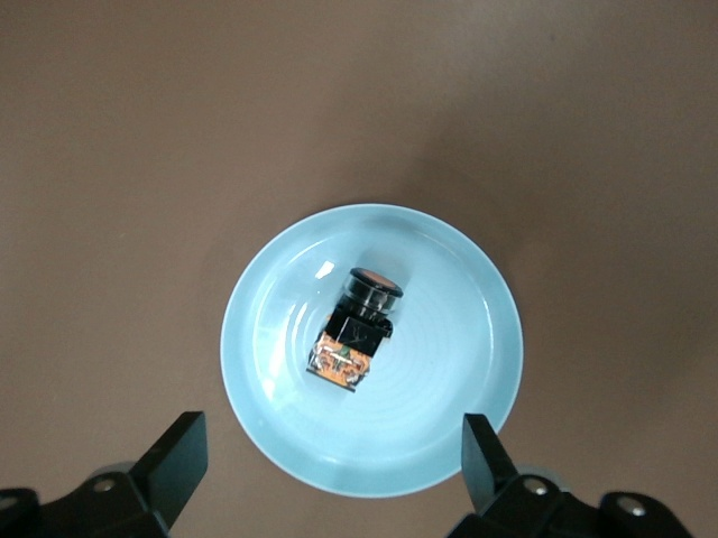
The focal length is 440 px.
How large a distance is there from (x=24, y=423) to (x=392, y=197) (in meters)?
0.293

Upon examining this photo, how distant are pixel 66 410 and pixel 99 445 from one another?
0.106 ft

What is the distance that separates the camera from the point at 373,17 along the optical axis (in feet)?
0.850

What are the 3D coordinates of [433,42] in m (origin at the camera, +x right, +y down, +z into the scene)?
(0.043, -0.140, 0.260)

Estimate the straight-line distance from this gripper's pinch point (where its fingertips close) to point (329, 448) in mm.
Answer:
129

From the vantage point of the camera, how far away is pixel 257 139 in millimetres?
269

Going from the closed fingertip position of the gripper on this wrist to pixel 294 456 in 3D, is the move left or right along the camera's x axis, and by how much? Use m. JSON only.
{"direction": "left", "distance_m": 0.033}

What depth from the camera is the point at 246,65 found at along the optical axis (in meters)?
0.264

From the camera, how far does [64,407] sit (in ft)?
0.963

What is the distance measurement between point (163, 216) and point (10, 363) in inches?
5.81

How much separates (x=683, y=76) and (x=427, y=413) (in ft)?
0.847

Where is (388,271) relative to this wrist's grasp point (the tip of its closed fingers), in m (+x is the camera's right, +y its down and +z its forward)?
(0.027, -0.064, 0.106)

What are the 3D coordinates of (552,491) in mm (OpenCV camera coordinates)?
(45, 52, 103)

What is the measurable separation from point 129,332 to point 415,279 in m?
0.191

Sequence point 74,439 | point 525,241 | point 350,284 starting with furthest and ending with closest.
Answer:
point 74,439 → point 525,241 → point 350,284

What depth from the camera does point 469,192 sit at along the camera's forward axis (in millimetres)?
270

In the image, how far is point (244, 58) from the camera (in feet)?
0.866

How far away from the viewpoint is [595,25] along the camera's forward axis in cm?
25.6

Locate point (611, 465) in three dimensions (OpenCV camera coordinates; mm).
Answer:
(167, 129, 289)

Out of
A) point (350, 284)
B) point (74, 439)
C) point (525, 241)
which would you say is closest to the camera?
point (350, 284)

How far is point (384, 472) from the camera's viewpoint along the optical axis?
0.280 m

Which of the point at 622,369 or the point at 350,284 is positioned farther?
the point at 622,369

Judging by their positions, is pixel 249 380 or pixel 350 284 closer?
pixel 350 284

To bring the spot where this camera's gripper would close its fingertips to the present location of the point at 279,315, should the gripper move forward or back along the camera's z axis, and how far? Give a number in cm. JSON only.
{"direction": "forward", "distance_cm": 11.0}

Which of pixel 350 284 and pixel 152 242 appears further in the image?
pixel 152 242

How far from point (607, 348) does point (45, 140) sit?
0.384m

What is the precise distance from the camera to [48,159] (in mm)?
275
